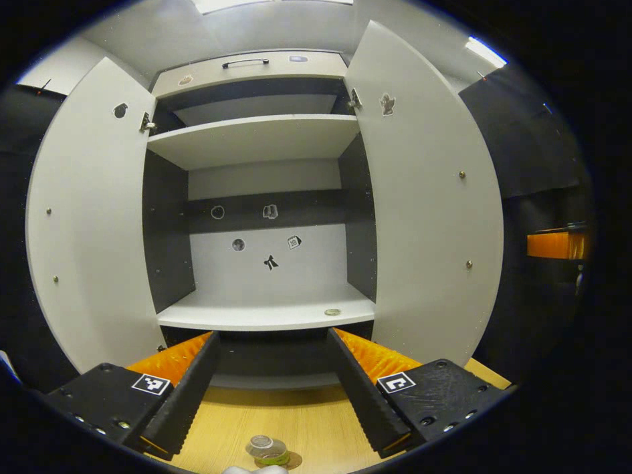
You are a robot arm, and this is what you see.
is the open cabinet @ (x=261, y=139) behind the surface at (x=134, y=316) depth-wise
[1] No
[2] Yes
2
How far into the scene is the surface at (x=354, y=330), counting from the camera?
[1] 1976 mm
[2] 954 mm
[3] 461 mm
3
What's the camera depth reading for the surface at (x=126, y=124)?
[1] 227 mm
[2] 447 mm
1
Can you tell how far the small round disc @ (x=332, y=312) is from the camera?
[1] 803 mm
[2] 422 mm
2
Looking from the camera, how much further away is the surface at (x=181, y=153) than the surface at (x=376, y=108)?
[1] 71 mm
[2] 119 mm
2
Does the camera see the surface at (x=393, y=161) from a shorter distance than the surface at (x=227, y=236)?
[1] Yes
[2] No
1
